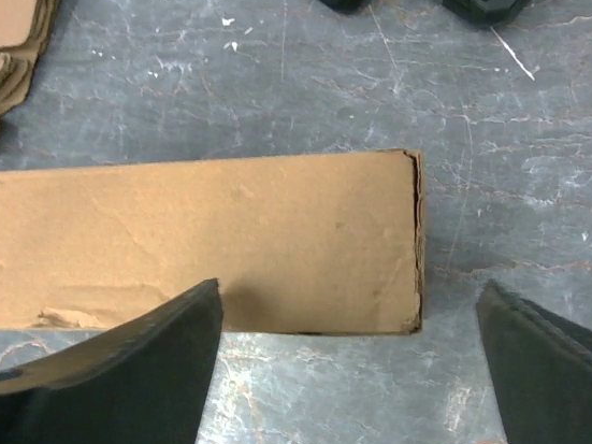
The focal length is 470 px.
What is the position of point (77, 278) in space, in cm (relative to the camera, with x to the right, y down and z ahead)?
(-7.6, 2.0, 17.4)

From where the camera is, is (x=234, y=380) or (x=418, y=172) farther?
(x=234, y=380)

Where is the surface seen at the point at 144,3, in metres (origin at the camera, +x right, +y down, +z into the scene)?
(-0.132, -0.193, 0.436)

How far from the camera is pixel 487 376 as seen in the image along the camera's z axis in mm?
293

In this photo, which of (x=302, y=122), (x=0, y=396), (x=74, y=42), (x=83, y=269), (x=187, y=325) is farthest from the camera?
(x=74, y=42)

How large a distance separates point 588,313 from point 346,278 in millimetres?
226

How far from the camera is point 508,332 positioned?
0.112m

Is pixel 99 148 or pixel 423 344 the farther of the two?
pixel 99 148

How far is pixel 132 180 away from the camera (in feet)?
0.588

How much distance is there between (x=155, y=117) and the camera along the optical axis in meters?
0.406

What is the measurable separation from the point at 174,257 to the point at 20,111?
0.358 meters

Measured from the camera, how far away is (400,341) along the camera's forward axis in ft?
1.028

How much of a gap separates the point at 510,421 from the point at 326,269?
0.071 meters

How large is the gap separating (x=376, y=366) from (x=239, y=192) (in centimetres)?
19.8

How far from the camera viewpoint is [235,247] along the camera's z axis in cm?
16.3

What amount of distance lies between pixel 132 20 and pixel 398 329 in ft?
1.315

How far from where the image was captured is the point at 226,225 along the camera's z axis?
165mm

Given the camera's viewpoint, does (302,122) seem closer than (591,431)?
No

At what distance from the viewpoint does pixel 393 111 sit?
35.1 cm

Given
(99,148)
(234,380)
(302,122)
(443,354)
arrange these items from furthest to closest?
(99,148) → (302,122) → (234,380) → (443,354)

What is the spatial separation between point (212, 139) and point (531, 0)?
0.892 ft

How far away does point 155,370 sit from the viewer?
0.102 m

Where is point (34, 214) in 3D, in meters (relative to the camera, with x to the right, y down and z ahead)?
(-0.096, -0.003, 0.186)
